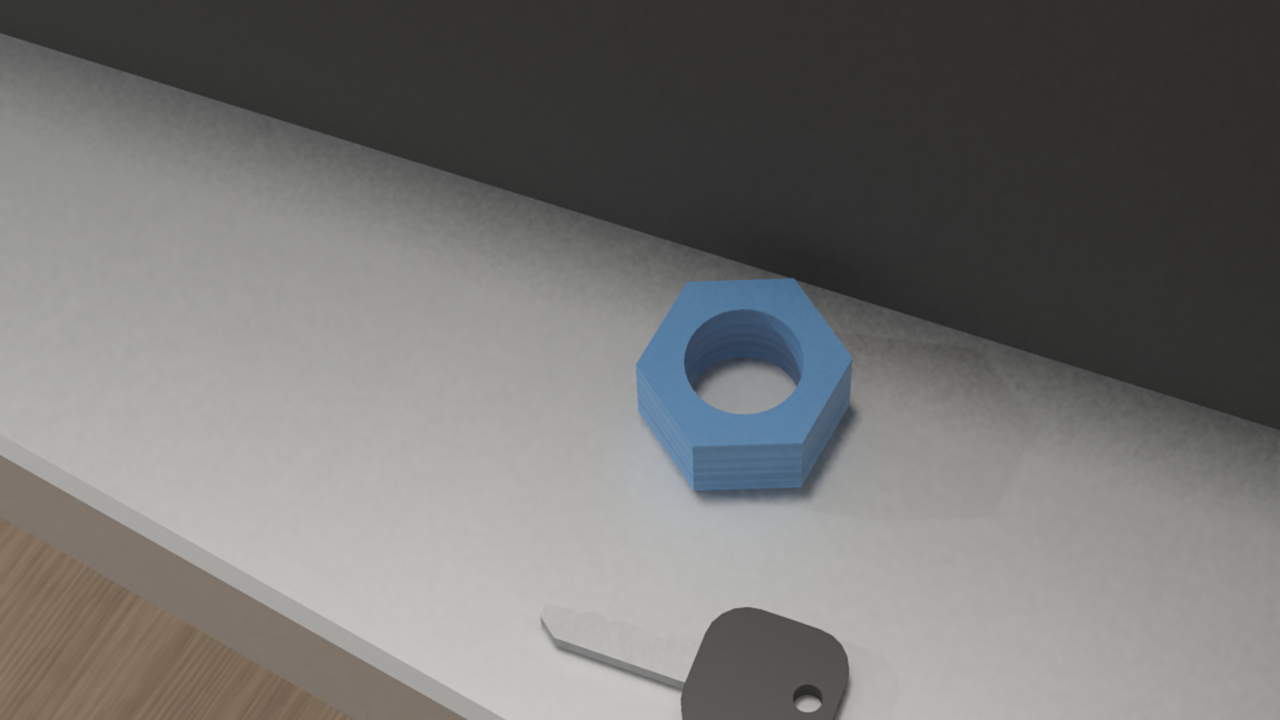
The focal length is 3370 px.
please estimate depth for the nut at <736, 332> ~0.469 meters.
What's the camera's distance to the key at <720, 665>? ~0.448 meters.
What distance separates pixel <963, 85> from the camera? ~0.423 meters.
